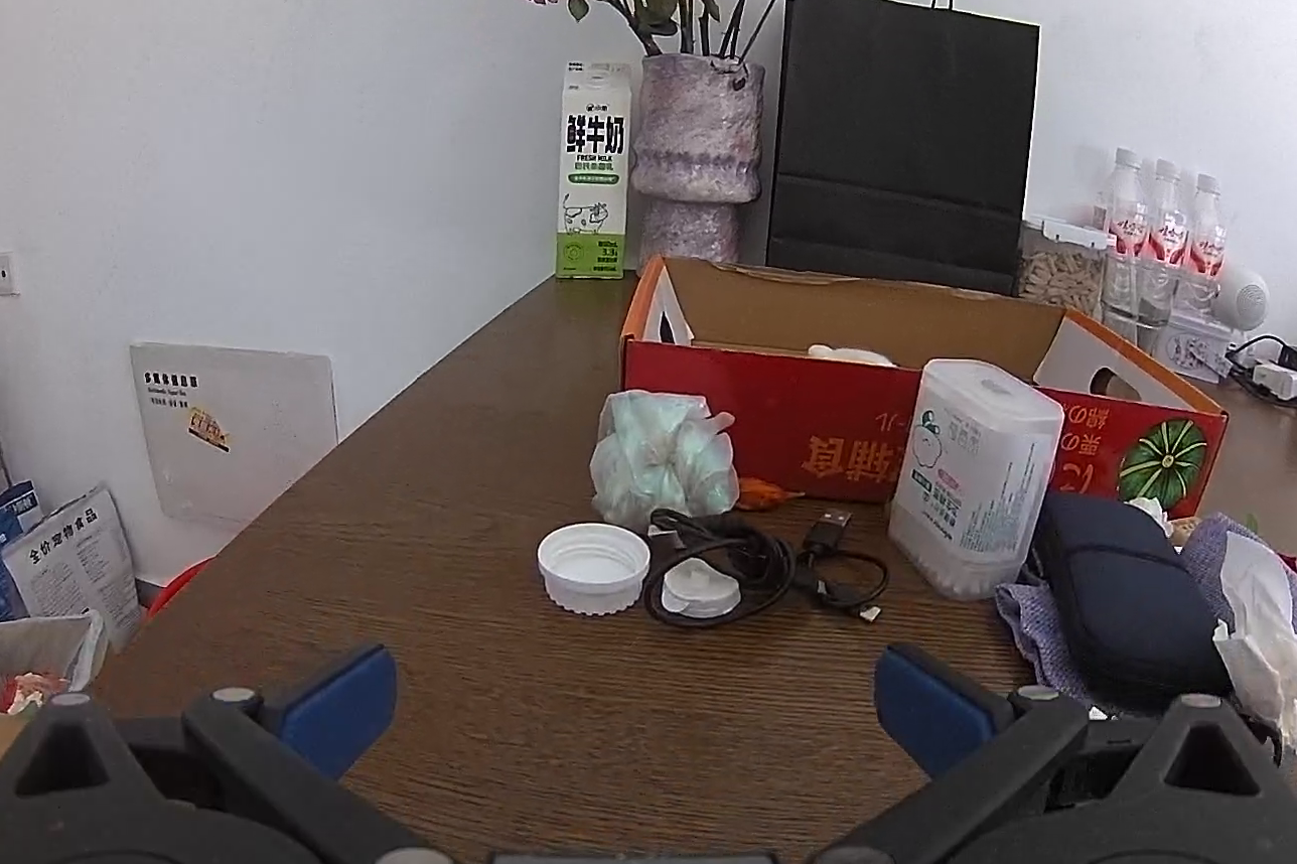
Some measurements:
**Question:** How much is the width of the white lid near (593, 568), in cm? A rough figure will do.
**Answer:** 4 cm

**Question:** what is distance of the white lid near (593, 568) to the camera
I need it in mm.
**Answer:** 277 mm

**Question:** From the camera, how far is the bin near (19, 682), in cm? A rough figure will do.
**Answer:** 75 cm

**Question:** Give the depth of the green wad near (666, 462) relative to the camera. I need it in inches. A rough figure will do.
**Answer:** 12 in

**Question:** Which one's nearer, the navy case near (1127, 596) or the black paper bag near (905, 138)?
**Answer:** the navy case

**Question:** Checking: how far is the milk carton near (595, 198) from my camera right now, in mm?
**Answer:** 753 mm

